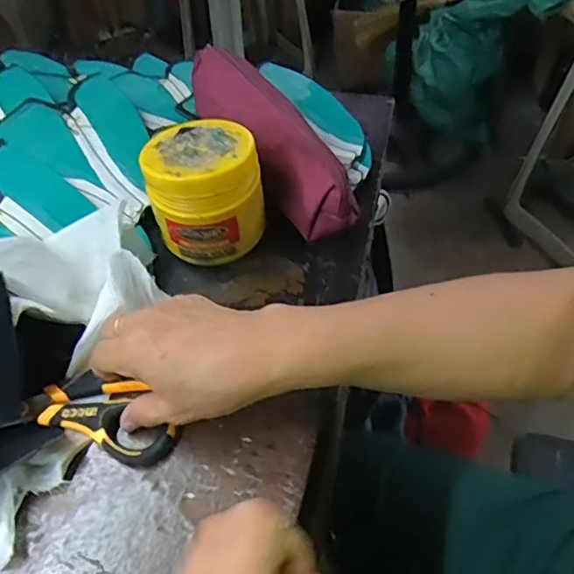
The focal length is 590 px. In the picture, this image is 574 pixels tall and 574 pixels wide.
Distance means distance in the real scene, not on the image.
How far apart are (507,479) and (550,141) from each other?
48.55 inches

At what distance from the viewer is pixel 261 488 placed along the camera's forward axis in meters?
0.38

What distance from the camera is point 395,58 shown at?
1.63 metres

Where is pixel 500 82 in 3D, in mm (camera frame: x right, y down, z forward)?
(569, -546, 1578)

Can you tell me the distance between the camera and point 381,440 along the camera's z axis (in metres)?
0.65

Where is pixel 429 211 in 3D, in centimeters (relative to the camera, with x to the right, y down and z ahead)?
(39.0, -20.8, 162.3)

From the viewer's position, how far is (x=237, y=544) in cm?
20.6

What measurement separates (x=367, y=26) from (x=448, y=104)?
1.134ft

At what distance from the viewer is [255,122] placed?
1.719 feet

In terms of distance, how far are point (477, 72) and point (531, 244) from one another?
46.2cm

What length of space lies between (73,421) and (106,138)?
11.84 inches

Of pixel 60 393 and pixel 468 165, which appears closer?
pixel 60 393

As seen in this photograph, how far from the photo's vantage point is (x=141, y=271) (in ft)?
1.44

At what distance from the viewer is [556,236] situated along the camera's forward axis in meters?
1.44

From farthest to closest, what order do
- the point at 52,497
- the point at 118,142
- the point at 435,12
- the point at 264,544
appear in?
the point at 435,12, the point at 118,142, the point at 52,497, the point at 264,544

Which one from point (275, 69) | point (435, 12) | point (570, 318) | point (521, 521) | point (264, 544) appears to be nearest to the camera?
point (264, 544)

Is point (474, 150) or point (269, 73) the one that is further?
point (474, 150)

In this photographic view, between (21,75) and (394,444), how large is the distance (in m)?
0.58

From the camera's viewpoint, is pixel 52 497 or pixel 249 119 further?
pixel 249 119

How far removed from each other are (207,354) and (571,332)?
0.21 metres

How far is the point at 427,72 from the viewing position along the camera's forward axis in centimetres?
153.0

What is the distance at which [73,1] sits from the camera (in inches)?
87.61

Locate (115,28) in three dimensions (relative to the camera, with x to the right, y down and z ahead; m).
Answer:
(-0.668, -1.010, 2.308)
